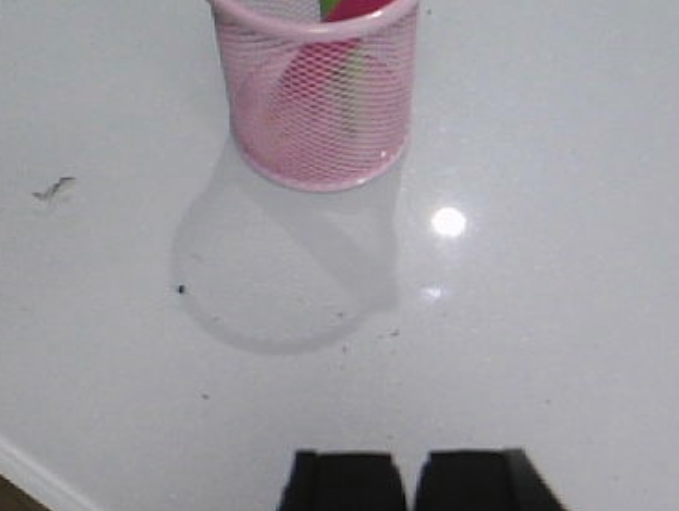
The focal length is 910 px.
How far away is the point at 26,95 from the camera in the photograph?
425 mm

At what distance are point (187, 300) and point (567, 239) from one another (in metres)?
0.160

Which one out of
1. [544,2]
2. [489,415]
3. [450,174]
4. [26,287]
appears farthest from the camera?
[544,2]

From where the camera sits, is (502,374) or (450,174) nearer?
(502,374)

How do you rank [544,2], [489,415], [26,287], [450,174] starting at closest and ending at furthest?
[489,415], [26,287], [450,174], [544,2]

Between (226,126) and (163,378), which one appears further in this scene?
(226,126)

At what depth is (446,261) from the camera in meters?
0.377

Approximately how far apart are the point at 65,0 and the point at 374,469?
400 mm

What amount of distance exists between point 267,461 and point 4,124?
7.78 inches

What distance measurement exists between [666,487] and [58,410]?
0.744 ft

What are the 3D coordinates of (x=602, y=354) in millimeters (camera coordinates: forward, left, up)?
(355, -104, -39)

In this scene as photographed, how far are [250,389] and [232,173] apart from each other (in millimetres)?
102

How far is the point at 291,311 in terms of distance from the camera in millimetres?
367

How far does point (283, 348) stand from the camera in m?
0.358

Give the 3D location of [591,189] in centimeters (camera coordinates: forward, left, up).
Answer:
(39.5, -11.0, 2.9)

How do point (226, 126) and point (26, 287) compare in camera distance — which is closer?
point (26, 287)

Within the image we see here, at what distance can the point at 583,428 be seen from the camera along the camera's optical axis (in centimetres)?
33.9

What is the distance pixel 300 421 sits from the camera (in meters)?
0.343

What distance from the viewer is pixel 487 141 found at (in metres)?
0.408

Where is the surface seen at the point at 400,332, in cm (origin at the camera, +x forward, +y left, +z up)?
(36.1, -2.4, -3.1)

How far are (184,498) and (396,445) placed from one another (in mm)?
79

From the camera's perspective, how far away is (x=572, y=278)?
37.2 centimetres

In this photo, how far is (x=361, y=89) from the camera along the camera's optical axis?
13.57 inches
